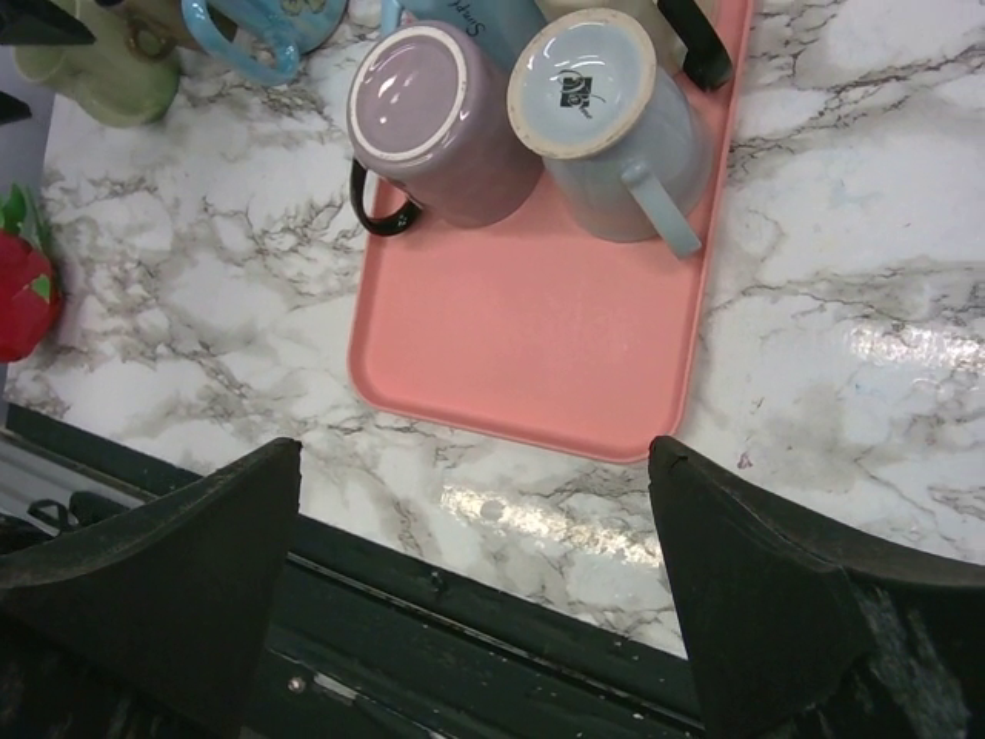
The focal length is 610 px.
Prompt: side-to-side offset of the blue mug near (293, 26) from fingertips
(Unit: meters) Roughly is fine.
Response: left 0.13 meters

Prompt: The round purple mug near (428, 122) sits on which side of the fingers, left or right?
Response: left

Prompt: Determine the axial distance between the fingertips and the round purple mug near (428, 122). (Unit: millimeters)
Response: 208 millimeters

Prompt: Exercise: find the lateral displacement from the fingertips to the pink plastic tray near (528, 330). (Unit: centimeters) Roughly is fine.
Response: right 3 centimeters

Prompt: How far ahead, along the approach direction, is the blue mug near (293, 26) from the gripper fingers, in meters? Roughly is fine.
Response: 0.38 meters

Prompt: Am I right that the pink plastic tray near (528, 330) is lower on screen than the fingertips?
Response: no

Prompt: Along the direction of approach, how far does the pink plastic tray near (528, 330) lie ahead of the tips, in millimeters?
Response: 172 millimeters

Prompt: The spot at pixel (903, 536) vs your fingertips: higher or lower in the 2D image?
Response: lower

